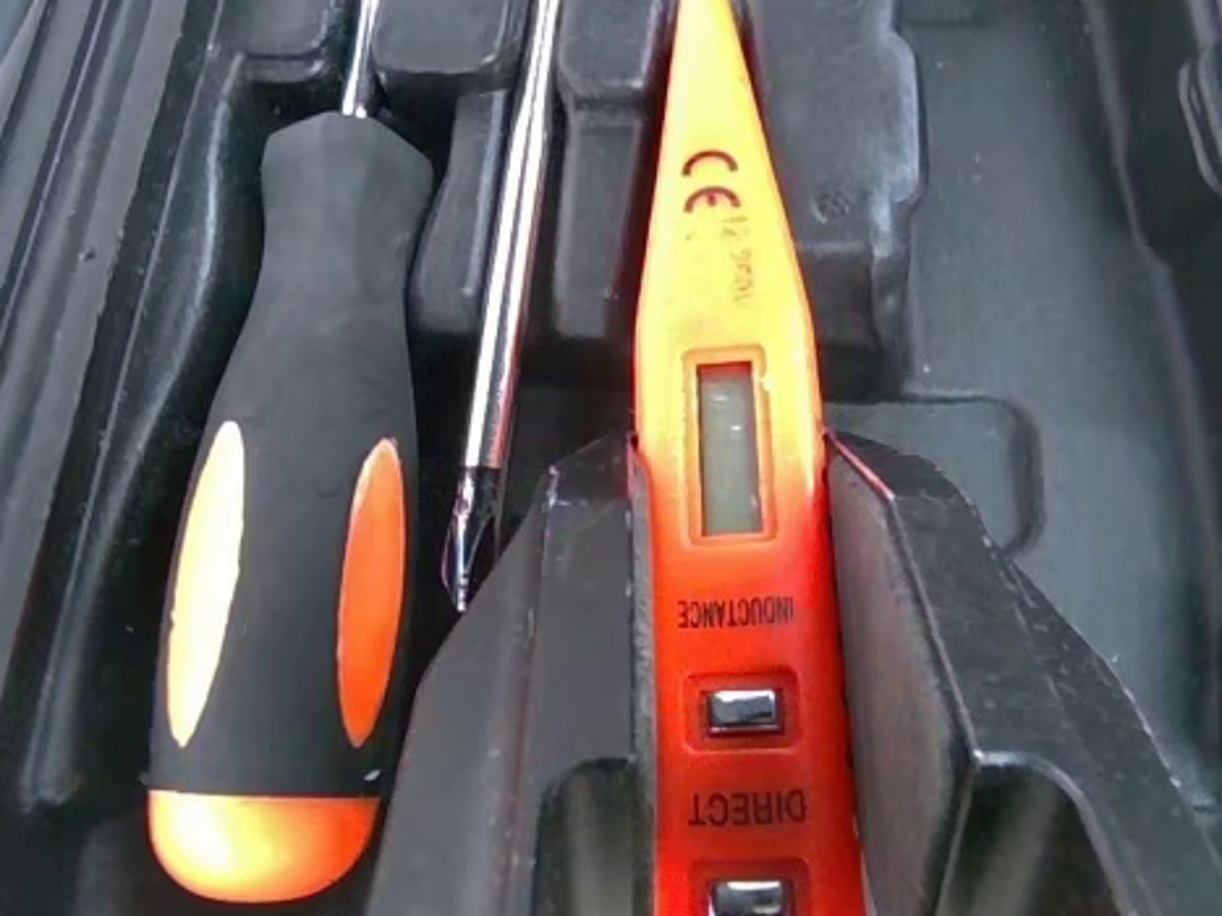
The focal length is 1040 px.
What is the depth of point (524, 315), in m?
0.115
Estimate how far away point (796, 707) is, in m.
0.080
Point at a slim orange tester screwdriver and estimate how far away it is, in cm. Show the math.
Pixel: (718, 388)
Edge pixels: (640, 453), (823, 444)
Apparent span = sqrt((823 - 640)^2 + (453 - 444)^2) = 183 px
True span: about 1.6 cm
Distance from the camera = focal length * true span / apparent span = 1040 * 1.6 / 183 = 9.1 cm
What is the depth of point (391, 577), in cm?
10.3
